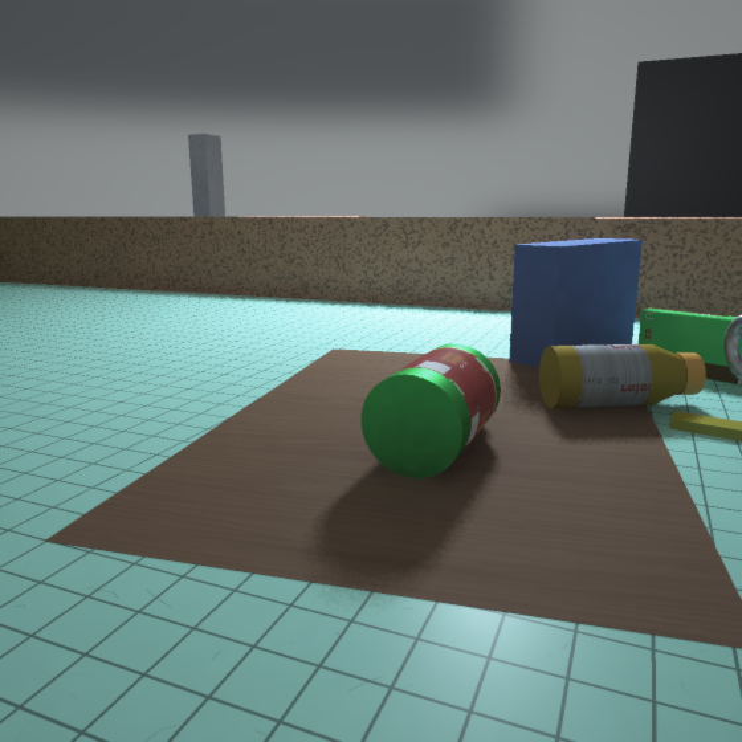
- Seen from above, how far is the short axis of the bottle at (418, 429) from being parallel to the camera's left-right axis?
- 24 deg.
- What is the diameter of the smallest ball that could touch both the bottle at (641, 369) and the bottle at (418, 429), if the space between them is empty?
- 0.045 metres.
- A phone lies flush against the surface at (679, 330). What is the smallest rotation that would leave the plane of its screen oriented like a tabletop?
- 90 deg.
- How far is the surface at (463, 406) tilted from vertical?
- 24 deg.
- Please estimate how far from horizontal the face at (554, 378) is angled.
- 90 deg.
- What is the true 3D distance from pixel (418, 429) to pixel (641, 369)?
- 0.193 metres.
